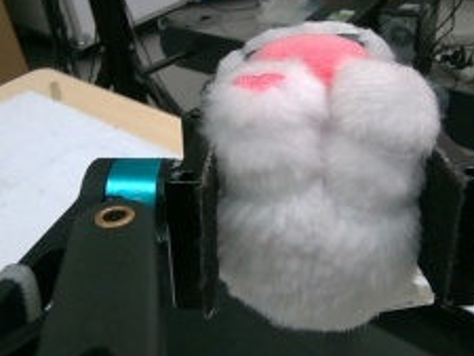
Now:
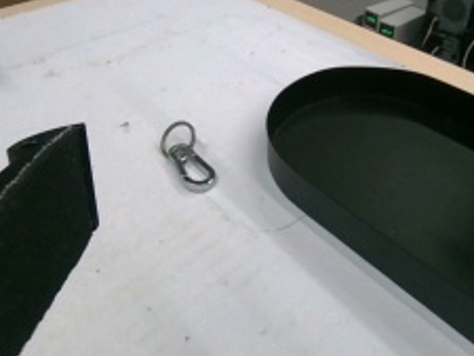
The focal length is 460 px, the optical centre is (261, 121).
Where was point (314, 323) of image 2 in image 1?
out of view
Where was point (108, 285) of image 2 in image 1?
out of view
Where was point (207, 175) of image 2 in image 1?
out of view
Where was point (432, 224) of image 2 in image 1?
out of view
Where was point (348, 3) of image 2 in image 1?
hidden
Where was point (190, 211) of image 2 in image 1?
out of view
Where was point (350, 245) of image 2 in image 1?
out of view
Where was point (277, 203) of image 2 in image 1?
out of view
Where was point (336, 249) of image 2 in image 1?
out of view
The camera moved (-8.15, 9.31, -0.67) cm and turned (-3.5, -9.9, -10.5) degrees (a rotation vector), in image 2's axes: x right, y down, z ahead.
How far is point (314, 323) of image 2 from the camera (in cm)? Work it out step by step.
Same point in image 1: out of view, so can't triangulate
Depth ≈ 23.2 cm
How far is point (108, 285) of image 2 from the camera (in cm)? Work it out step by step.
Same point in image 1: out of view, so can't triangulate
Depth ≈ 25.3 cm
